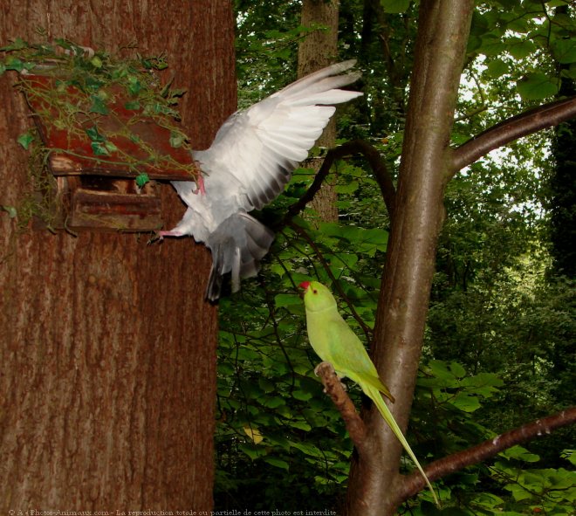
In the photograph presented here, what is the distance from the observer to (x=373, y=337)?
226 centimetres

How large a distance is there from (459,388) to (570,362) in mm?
10472

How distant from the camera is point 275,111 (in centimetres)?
227

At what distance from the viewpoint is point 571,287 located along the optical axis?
1369 cm

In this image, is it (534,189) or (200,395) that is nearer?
(200,395)

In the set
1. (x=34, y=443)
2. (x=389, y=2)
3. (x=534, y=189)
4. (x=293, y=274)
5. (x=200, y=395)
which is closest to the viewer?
(x=34, y=443)

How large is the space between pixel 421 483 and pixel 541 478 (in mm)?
1846

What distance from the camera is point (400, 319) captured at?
215 cm

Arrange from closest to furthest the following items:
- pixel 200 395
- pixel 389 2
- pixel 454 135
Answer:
1. pixel 200 395
2. pixel 389 2
3. pixel 454 135

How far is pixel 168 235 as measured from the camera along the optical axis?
87.5 inches

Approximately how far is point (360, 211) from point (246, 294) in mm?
7007

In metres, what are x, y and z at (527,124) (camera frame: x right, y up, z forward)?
(0.78, 0.43, 2.13)

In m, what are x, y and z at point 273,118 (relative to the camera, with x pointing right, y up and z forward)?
(-0.05, 0.49, 2.29)

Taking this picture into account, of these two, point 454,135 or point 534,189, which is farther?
point 534,189

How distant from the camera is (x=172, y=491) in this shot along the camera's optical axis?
2203 mm

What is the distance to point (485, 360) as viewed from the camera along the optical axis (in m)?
13.0

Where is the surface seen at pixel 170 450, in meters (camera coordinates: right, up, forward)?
(-0.40, -0.65, 2.21)

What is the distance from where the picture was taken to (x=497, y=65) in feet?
11.8

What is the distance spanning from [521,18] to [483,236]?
1203 cm

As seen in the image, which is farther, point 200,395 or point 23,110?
point 200,395

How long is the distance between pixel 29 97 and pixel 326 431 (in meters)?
4.74

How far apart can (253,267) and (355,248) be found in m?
1.27

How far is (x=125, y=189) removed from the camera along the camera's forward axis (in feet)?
6.80
